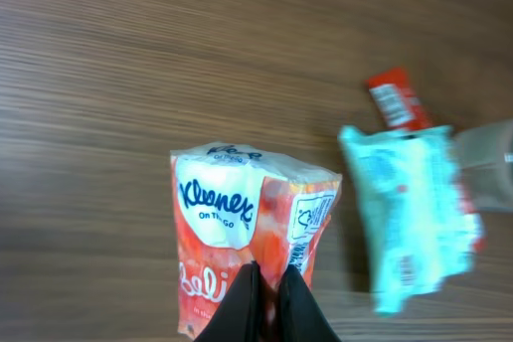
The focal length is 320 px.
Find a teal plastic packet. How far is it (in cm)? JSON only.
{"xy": [403, 167], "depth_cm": 21.2}
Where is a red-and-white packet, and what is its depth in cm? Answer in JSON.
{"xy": [389, 85], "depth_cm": 24.7}
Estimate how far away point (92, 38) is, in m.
0.203
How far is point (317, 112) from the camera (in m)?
0.237
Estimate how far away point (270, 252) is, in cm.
8.9
